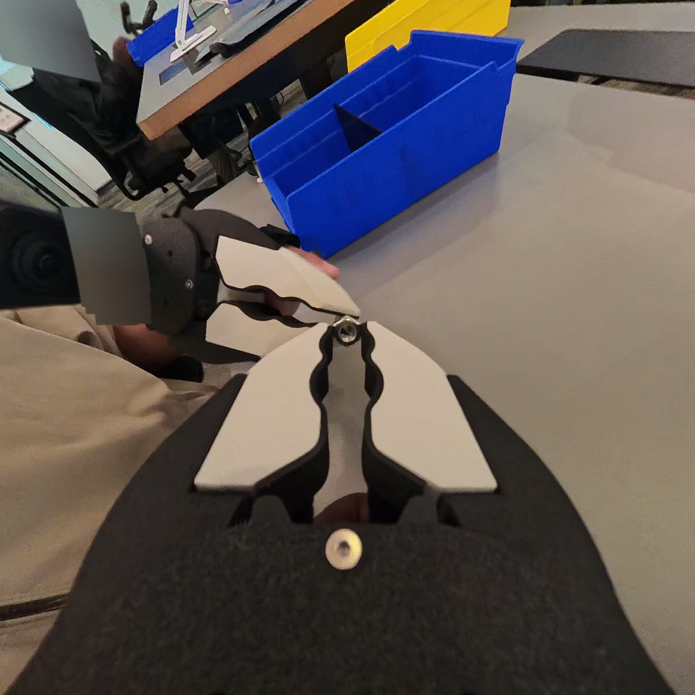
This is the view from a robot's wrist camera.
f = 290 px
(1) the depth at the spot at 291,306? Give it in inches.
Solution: Approximately 9.0 inches.
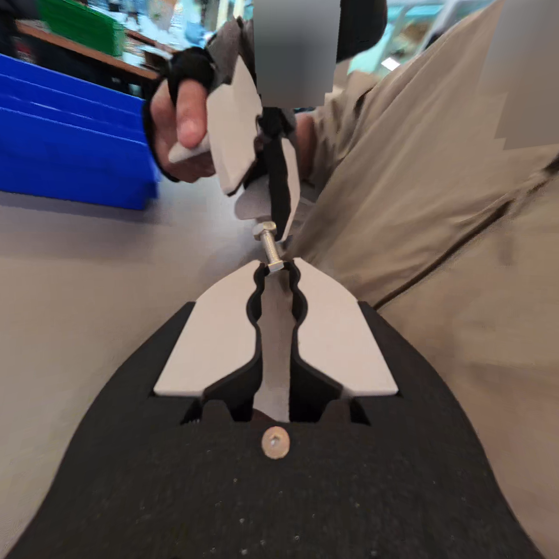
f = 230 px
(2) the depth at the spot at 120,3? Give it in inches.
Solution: Approximately 96.2 inches.
